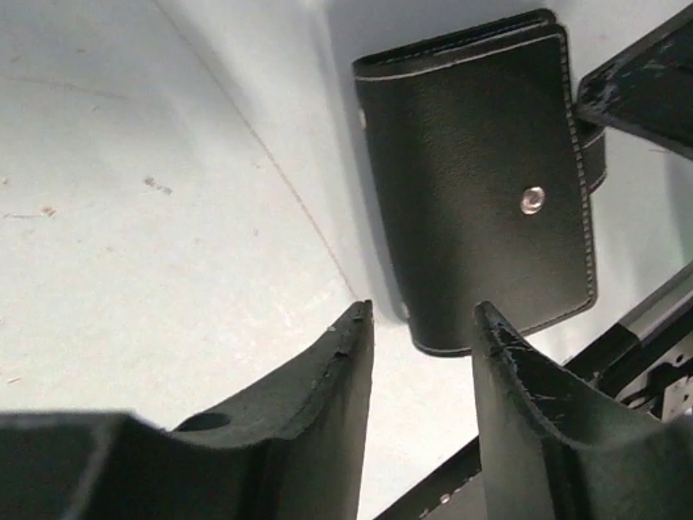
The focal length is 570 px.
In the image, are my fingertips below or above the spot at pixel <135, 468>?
above
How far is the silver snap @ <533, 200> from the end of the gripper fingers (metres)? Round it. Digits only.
0.07
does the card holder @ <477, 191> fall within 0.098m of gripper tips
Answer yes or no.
yes
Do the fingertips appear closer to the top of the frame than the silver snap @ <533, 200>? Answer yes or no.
no
